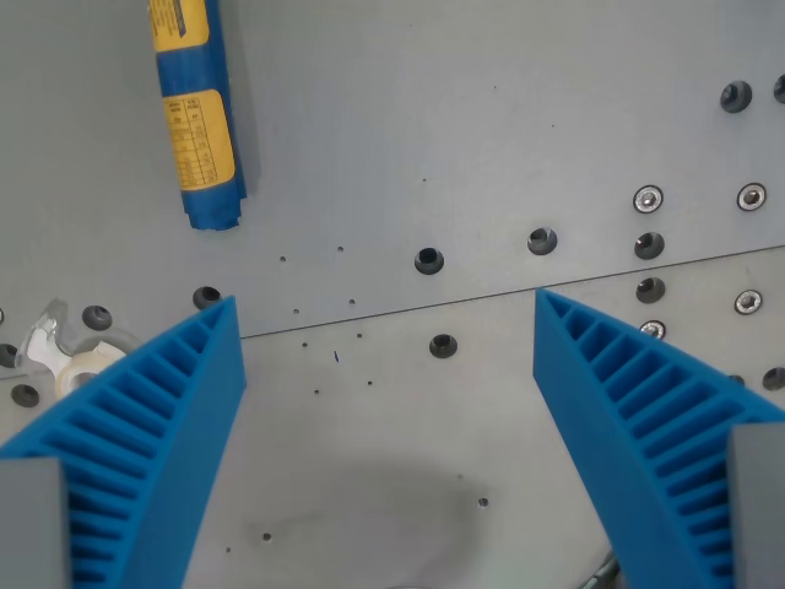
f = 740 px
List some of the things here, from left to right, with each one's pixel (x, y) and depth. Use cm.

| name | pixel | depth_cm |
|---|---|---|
| clear plastic tape dispenser | [58, 355] | 47.7 |
| blue and yellow tube | [188, 41] | 37.2 |

